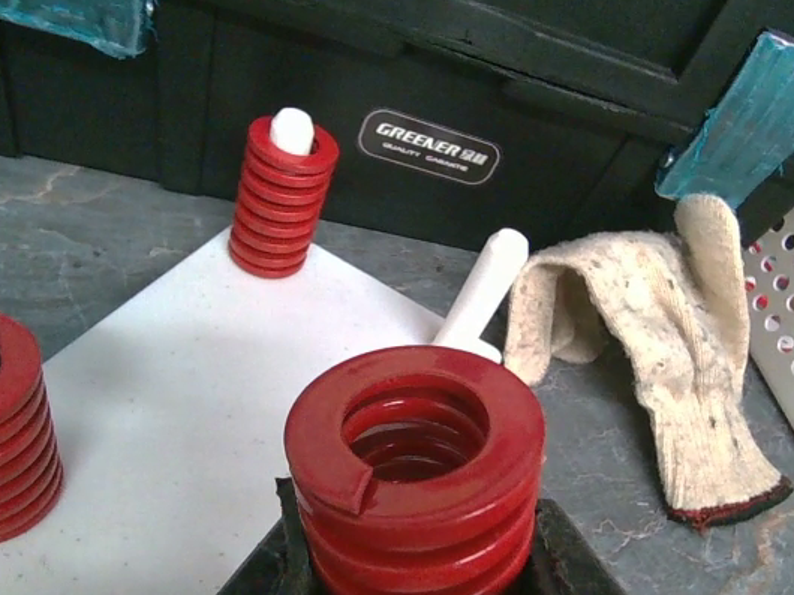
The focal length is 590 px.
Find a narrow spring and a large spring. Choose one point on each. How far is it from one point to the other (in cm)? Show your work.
Narrow spring: pixel (282, 197), depth ≈ 19.6 cm
Large spring: pixel (414, 453), depth ≈ 8.8 cm
Offset in the image plane ≈ 8.2 cm
Depth offset = 19.6 - 8.8 = 10.8 cm
Total distance = √(offset in the image plane² + depth offset²) = √(8.2² + 10.8²) = 13.6 cm
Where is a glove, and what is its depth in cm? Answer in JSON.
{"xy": [661, 363], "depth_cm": 22.8}
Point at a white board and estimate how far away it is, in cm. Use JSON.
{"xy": [198, 438], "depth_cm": 17.3}
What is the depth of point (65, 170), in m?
0.243
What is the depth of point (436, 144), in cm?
24.3
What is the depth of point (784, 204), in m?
0.283
